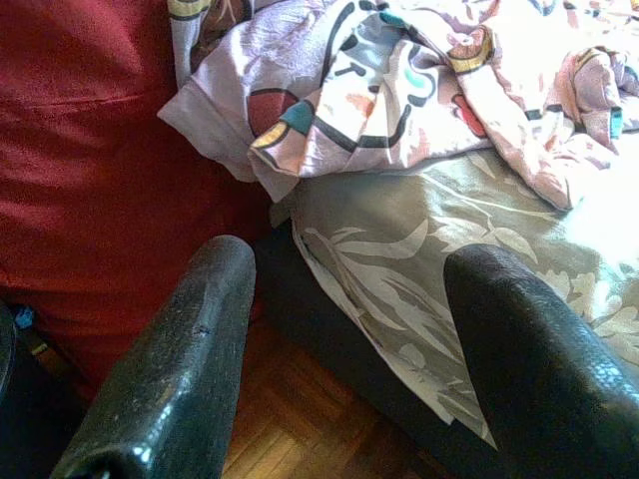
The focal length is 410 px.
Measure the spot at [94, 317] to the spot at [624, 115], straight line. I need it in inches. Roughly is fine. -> ~28 inches
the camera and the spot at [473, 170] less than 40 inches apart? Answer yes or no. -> yes
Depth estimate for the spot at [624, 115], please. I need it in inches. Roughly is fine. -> ~17 inches
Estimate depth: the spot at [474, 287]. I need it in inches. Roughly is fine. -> ~3 inches
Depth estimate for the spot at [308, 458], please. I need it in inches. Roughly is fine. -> ~25 inches
